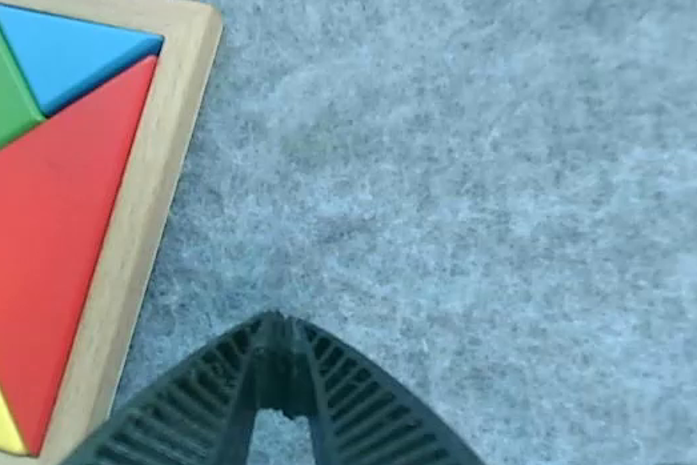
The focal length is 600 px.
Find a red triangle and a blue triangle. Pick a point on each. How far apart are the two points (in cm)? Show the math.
Red triangle: at (20, 223), depth ≈ 13.9 cm
Blue triangle: at (64, 56), depth ≈ 14.4 cm
Difference in the image plane ≈ 4.1 cm
Depth difference = 14.4 - 13.9 = 0.5 cm
Straight-line distance = √(difference in the image plane² + depth difference²) = √(4.1² + 0.5²) = 4.1 cm
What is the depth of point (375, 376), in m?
0.102
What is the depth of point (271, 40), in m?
0.147
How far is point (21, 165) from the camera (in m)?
0.141
